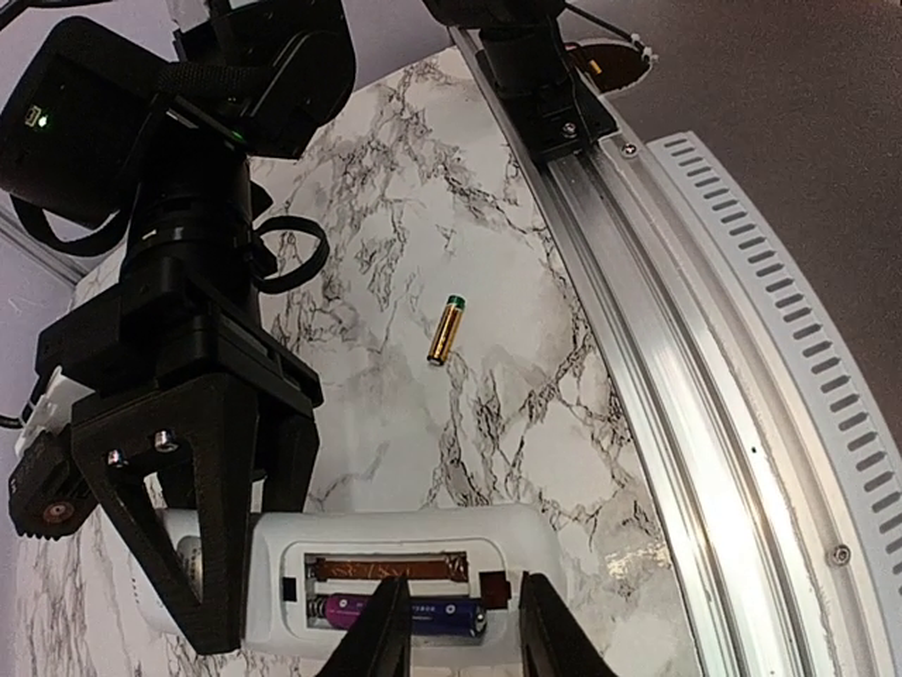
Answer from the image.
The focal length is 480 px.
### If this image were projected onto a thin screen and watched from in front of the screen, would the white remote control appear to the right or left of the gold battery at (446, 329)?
left

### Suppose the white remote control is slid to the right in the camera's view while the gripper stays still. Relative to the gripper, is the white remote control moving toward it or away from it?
toward it

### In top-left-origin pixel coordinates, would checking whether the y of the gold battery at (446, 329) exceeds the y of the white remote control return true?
no

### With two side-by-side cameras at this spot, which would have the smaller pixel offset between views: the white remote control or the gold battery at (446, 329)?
the gold battery

